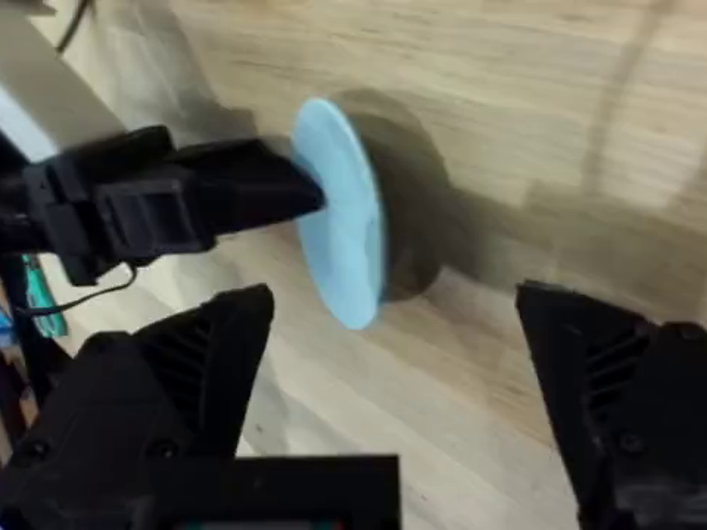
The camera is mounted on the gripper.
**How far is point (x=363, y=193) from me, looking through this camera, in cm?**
Around 23.6 cm

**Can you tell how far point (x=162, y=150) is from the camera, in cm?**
Around 32.0 cm

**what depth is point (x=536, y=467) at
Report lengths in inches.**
Around 10.5 in

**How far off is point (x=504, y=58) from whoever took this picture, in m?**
Around 0.207 m

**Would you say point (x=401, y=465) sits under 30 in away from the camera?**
Yes

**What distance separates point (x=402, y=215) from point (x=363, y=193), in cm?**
Around 4.2 cm

